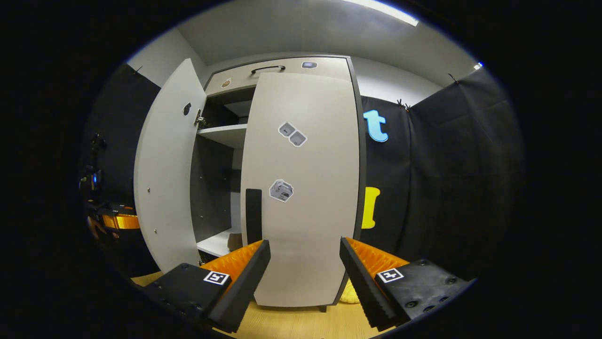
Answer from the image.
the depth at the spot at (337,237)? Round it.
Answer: 12 inches
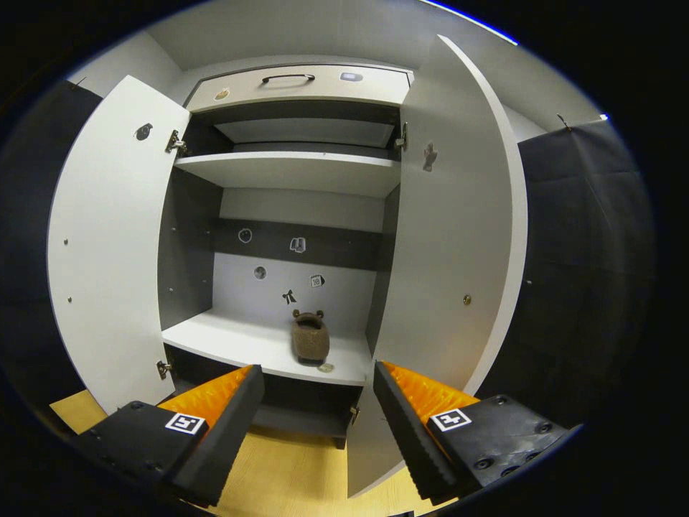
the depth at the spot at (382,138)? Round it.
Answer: 23 inches
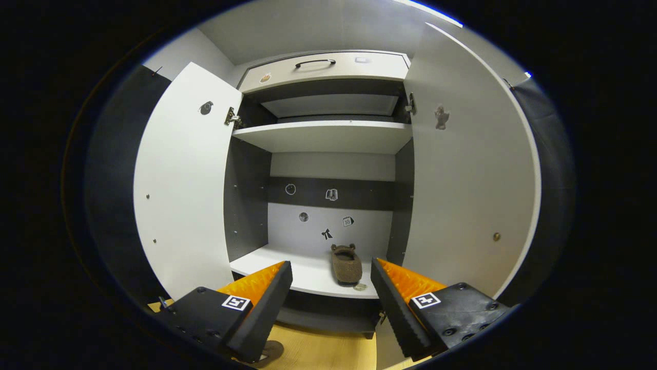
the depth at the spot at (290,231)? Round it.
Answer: 25 inches
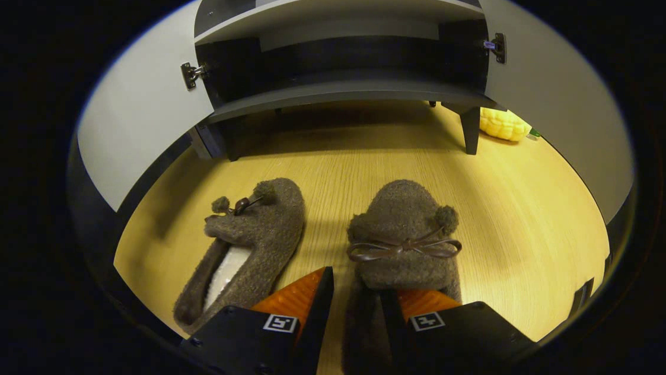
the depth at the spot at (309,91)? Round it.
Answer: 9 inches
